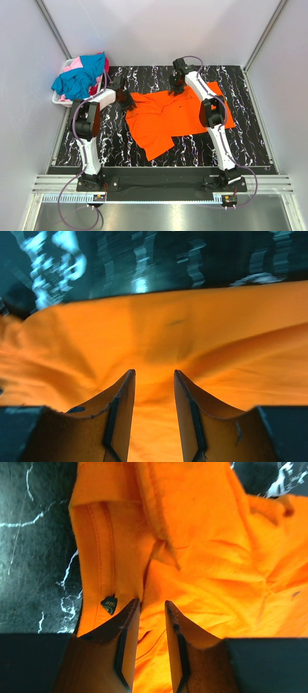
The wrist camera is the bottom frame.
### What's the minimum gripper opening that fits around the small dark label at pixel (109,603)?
1.2 cm

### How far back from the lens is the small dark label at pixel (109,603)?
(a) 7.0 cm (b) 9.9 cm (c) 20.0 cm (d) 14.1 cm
d

